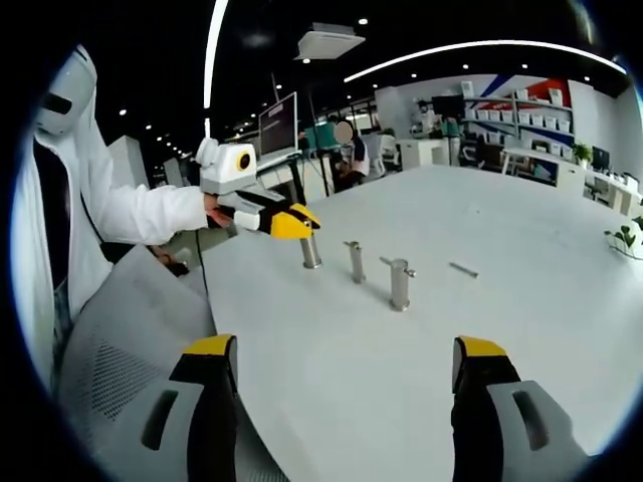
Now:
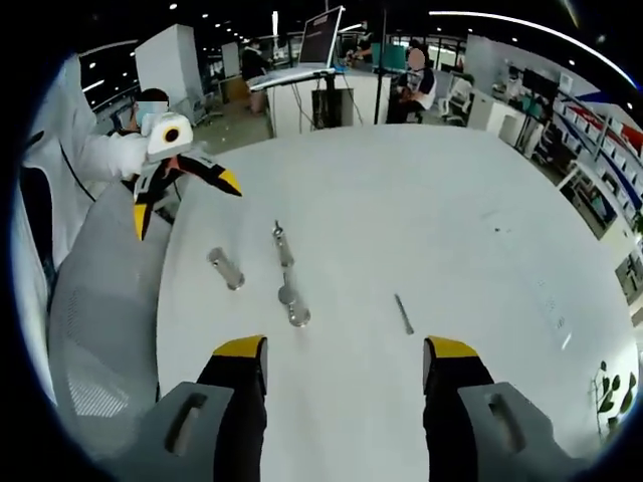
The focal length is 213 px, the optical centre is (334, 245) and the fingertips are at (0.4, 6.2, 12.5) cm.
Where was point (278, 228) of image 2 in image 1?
[352, 241]
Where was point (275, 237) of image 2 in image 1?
[353, 249]
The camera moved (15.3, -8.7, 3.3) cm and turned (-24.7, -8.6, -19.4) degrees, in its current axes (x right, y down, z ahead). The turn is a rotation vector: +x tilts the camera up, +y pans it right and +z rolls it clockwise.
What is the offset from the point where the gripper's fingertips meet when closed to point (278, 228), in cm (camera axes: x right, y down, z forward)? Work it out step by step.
Match in image 1: (352, 241)
Lens distortion: small
With the camera's turn undone = (352, 241) rotated by (24.7, 8.6, 19.4) degrees = (406, 156)
Shift in x = 406 - 278 = 128 px
Pixels from centre = 406 - 334 = 72 px
Depth = (focal length * move right - pixels from centre * move ahead) / shift = (213 * 15.3 - 72 * 3.3) / 128 = (3258.9 - 237.6) / 128 = 3021.3 / 128 = 23.6 cm
Right of the camera: about -6.4 cm
Down from the camera: about -1.9 cm
Offset = (right, down, depth) - fingertips = (-6.4, -1.9, 23.6) - (0.4, 6.2, 12.5) = (-6.8, -8.1, 11.1) cm
Would closing now pinch that exact spot? no
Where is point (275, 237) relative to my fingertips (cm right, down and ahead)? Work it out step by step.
Match in image 1: (353, 249)
Lens distortion: small
With the camera's turn undone = (353, 249) rotated by (24.7, 8.6, 19.4) degrees = (403, 165)
Shift in x = 403 - 275 = 128 px
Pixels from centre = 403 - 334 = 69 px
Depth = (focal length * move right - pixels from centre * move ahead) / shift = (213 * 15.3 - 69 * 3.3) / 128 = (3258.9 - 227.7) / 128 = 3031.2 / 128 = 23.7 cm
Right of the camera = (x - centre x) * depth / focal length = (275 - 334) * 23.7 / 213 = -6.6 cm
Down from the camera = (y - centre y) * depth / focal length = (237 - 245) * 23.7 / 213 = -0.9 cm
Offset = (right, down, depth) - fingertips = (-6.6, -0.9, 23.7) - (0.4, 6.2, 12.5) = (-7.0, -7.1, 11.2) cm
Would closing now pinch that exact spot? no
